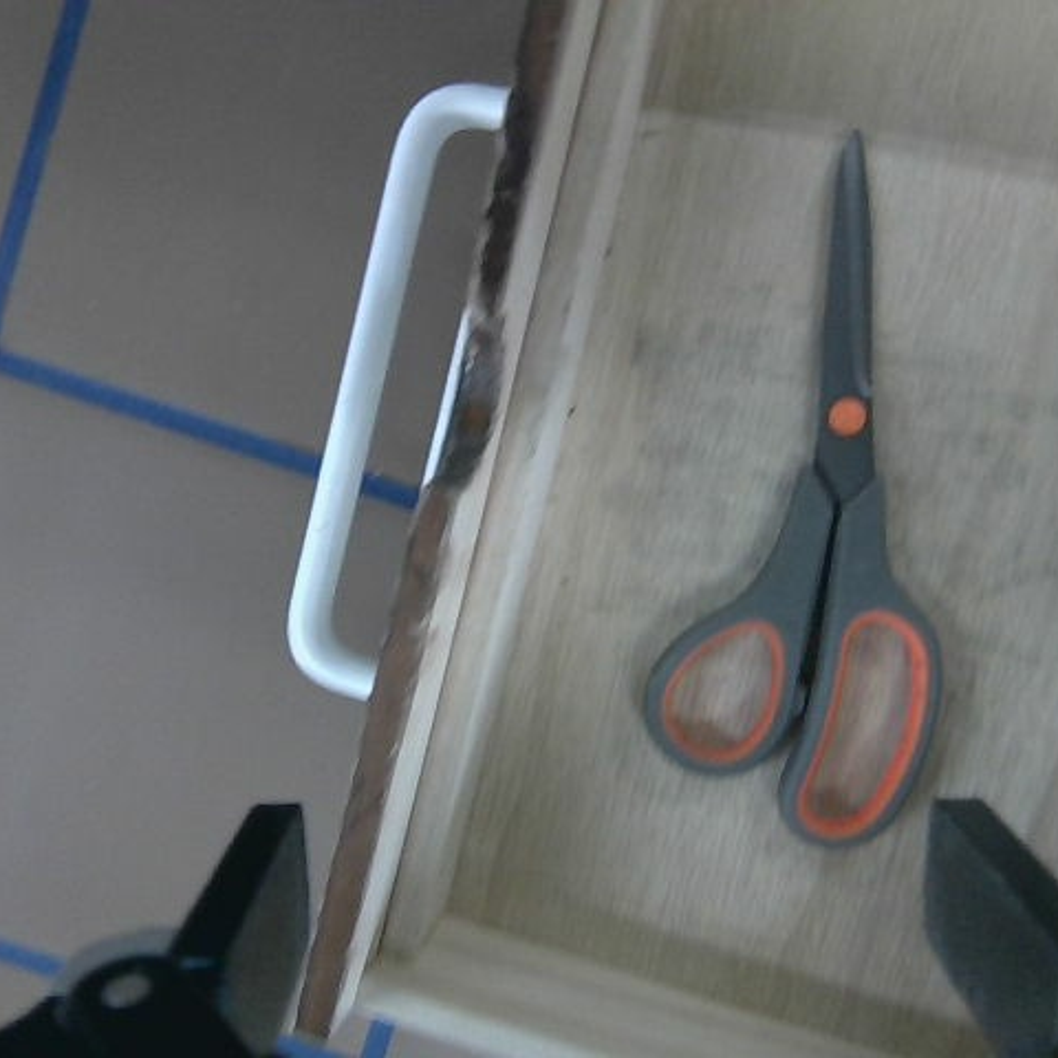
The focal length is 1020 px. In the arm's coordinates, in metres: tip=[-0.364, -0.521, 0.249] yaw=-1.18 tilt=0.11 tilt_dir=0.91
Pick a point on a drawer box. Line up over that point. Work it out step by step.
Drawer box: at (547, 891)
Where the gripper would land: (599, 721)
Gap right in the image ≈ -0.015 m
Gap up in the image ≈ -0.050 m
Image right, in the arm's axes = (cos(yaw), sin(yaw)) = (cos(-1.18), sin(-1.18)) = (0.381, -0.925)
Image up, in the arm's axes = (-sin(yaw), cos(yaw)) = (0.925, 0.381)
Move = gap right * image right + gap up * image up = -0.015 * (0.381, -0.925) + (-0.050) * (0.925, 0.381) = (-0.052, -0.005) m
Target = tip + move = (-0.364, -0.521) + (-0.052, -0.005) = (-0.416, -0.526) m
Length of the move = sqrt((-0.052)^2 + (-0.005)^2) = 0.052 m
Lined up already (within 0.02 m)? 0.052 >= 0.02, so no
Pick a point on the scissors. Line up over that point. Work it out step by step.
Scissors: at (825, 651)
Where the gripper would land: (599, 721)
Gap right in the image ≈ 0.062 m
Gap up in the image ≈ 0.022 m
Image right, in the arm's axes = (cos(yaw), sin(yaw)) = (cos(-1.18), sin(-1.18)) = (0.381, -0.925)
Image up, in the arm's axes = (-sin(yaw), cos(yaw)) = (0.925, 0.381)
Move = gap right * image right + gap up * image up = 0.062 * (0.381, -0.925) + 0.022 * (0.925, 0.381) = (0.044, -0.049) m
Target = tip + move = (-0.364, -0.521) + (0.044, -0.049) = (-0.320, -0.570) m
Length of the move = sqrt(0.044^2 + (-0.049)^2) = 0.066 m
Lined up already (within 0.02 m)? 0.066 >= 0.02, so no
